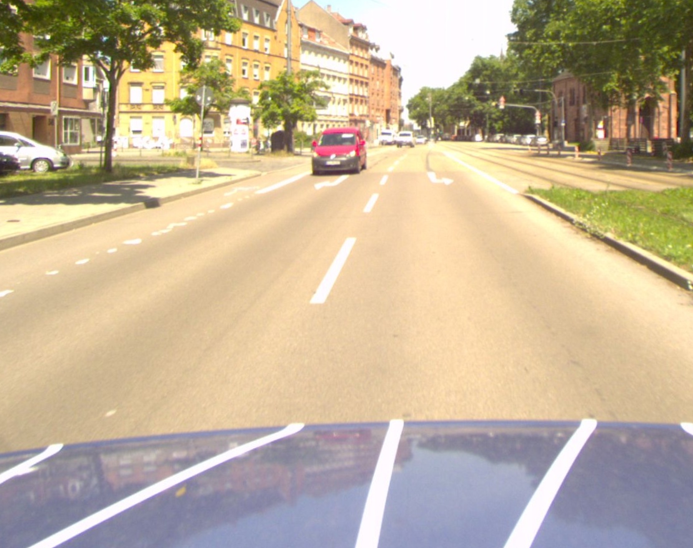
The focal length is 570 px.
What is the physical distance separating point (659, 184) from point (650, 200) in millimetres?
4050

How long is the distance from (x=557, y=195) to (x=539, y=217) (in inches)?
68.6

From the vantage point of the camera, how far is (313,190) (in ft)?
54.9

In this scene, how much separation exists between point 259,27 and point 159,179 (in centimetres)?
5387

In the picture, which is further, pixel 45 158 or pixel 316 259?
pixel 45 158

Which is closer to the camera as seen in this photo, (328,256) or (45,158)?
(328,256)

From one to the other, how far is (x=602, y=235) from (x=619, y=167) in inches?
601

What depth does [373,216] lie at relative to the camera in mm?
11280

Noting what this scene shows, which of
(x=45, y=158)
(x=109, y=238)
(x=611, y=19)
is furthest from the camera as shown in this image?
(x=611, y=19)

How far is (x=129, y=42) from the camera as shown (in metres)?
16.9

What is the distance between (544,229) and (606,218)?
95cm

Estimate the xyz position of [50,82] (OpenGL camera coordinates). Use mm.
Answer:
(-20747, 13549, -40208)

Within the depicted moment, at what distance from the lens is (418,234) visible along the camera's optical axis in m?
9.13

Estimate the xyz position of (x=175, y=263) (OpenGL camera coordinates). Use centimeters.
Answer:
(-225, 20, -806)

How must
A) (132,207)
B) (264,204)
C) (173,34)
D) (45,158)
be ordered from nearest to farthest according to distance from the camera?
(132,207), (264,204), (173,34), (45,158)

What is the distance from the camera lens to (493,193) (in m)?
12.9

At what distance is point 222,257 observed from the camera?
826cm

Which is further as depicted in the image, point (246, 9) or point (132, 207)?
point (246, 9)

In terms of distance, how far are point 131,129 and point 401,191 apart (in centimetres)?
5391

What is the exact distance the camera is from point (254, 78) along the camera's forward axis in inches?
2609

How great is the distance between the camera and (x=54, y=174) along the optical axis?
20.2 meters

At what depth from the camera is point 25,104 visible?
1473 inches

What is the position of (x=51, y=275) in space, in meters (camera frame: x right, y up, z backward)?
(-3.66, 0.06, -7.72)
